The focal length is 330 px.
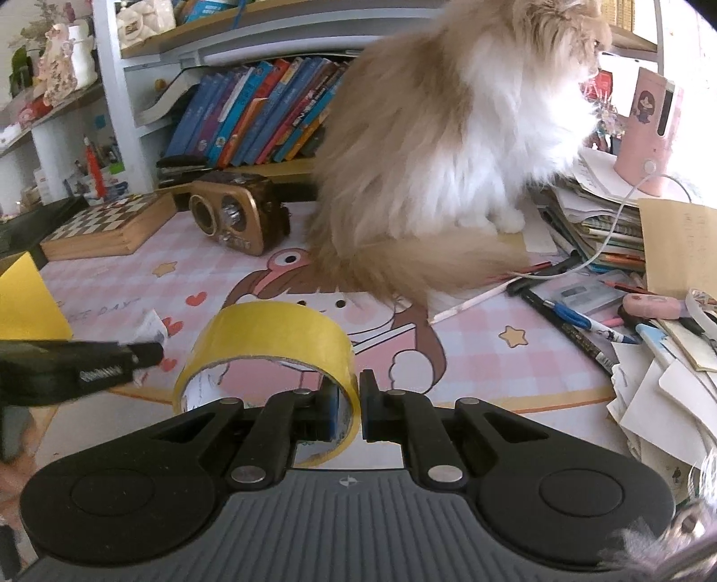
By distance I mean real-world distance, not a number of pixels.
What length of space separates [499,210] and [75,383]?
1.274 ft

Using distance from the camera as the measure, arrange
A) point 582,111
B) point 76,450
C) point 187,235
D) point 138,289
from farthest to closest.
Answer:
point 187,235 > point 138,289 > point 582,111 > point 76,450

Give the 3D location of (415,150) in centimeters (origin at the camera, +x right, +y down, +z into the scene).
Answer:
(6.2, -13.0, 27.2)

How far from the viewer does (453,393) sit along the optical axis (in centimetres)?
22.0

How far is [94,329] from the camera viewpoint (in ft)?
0.992

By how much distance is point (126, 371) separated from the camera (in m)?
0.146

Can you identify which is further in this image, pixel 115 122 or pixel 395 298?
pixel 115 122

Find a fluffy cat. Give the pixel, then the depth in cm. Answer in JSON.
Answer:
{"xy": [448, 148], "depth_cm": 26.6}

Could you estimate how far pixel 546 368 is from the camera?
8.80 inches

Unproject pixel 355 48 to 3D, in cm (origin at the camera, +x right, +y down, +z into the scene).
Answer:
(1.5, -38.7, 41.5)

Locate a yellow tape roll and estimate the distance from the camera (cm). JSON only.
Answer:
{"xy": [274, 334], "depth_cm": 11.9}

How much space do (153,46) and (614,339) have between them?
72.9cm

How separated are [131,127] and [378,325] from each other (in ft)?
1.797

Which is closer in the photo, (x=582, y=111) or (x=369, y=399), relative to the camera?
(x=369, y=399)

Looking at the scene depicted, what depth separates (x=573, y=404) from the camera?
194 mm

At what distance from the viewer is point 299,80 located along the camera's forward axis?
463mm

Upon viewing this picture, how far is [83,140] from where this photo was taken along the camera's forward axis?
2.199 ft

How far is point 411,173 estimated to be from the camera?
280mm

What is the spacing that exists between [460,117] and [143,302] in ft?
1.241
